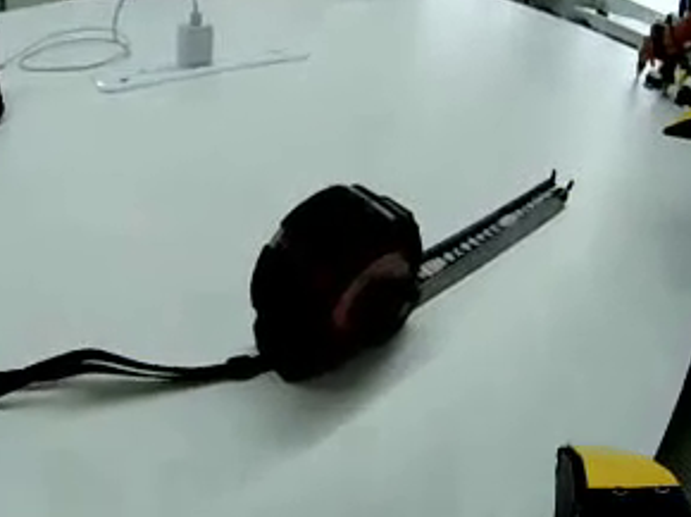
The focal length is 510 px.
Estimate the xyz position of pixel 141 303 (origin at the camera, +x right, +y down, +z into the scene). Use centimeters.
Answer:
(-11.3, 2.7, 26.6)

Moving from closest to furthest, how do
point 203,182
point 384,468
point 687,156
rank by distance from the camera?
point 384,468 < point 203,182 < point 687,156

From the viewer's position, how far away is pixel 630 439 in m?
0.24

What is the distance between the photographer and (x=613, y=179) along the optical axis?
0.51m

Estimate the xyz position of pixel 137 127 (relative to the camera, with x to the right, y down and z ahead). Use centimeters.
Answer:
(-19.1, -12.0, 42.6)

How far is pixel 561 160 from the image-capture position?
1.692 feet

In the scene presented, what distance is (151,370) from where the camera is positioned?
22.6 cm

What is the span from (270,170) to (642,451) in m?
0.34

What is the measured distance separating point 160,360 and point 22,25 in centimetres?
79.3

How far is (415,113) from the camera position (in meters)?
0.55

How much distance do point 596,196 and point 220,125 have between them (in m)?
0.38

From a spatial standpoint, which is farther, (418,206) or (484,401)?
(418,206)

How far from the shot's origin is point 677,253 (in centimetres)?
40.6

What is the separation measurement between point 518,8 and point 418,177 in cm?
148.3

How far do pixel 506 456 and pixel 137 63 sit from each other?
591 millimetres

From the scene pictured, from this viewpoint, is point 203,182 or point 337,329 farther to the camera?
point 203,182

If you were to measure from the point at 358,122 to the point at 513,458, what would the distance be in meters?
0.37

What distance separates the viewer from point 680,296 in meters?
0.35

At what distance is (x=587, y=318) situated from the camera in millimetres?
319

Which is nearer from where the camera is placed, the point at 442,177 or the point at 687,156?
the point at 442,177

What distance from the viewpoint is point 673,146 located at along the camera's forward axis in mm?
662

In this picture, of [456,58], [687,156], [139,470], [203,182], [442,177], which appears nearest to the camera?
[139,470]

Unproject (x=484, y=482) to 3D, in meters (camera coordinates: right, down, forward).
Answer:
(0.068, 0.106, 0.217)
